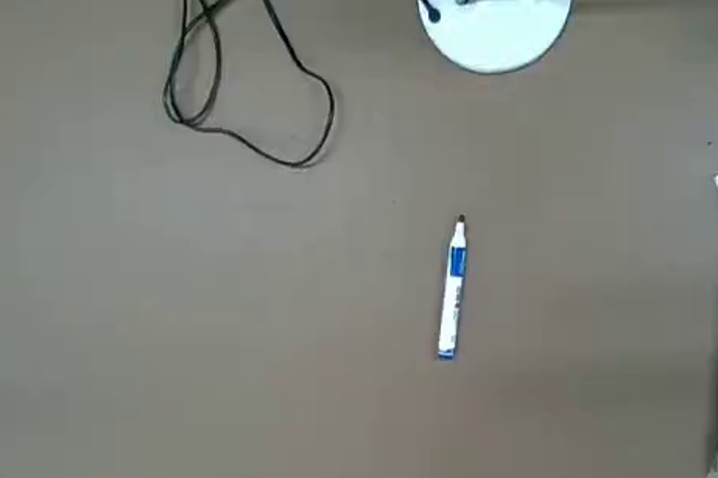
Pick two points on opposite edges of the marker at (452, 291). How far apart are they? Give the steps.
Real span ≈ 13.7 cm
Edge pixels: (445, 358), (461, 215)
Span in the image = √((461 - 445)² + (358 - 215)²) = 144 px
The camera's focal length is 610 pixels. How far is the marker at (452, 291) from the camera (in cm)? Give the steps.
Distance from the camera = focal length · real span / span in the image = 610 · 13.7 / 144 = 58.0 cm
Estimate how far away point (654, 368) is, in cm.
58.3
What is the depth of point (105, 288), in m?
0.602
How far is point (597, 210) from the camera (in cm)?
57.1
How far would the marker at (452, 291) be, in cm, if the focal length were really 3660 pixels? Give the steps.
Distance from the camera = focal length · real span / span in the image = 3660 · 13.7 / 144 = 348.2 cm
